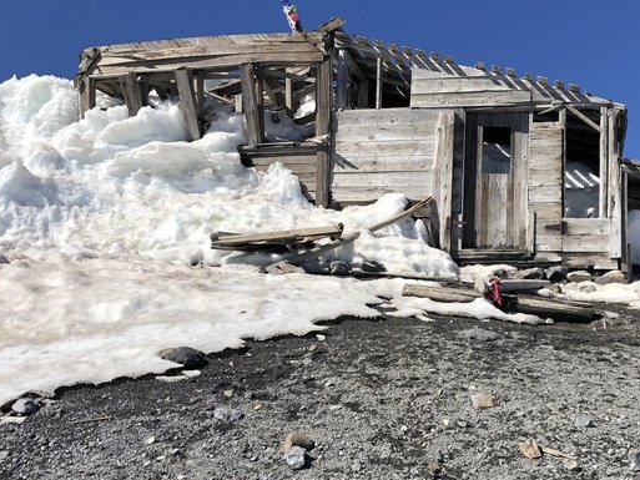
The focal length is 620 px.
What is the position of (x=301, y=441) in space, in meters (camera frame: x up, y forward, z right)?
(-1.76, 5.48, -0.15)

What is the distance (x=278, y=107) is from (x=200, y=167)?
395 cm

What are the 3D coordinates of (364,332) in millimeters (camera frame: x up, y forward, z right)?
(-1323, 8895, 656)

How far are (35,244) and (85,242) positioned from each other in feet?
2.96

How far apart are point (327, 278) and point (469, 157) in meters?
5.62

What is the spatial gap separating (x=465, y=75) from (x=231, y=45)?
6310mm

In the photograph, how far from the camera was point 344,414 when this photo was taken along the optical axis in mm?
6079

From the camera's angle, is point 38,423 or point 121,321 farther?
point 121,321

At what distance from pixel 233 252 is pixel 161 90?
847cm

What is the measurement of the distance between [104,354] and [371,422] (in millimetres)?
3576

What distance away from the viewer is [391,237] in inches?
548

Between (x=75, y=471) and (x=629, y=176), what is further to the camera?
(x=629, y=176)

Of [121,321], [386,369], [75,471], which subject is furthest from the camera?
[121,321]

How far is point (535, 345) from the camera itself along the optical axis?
826cm

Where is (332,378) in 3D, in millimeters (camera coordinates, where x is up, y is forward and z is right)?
(-1553, 7001, 151)

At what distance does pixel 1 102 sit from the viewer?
17.2 meters

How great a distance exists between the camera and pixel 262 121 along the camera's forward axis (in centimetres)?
1658

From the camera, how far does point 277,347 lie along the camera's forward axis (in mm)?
8192

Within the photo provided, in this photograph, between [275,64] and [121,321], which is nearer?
[121,321]

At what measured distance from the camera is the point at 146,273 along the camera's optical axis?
1113 centimetres

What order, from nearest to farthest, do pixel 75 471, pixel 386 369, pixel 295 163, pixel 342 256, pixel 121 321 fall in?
pixel 75 471 → pixel 386 369 → pixel 121 321 → pixel 342 256 → pixel 295 163

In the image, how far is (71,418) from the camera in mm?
6241

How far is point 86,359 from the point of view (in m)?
7.55
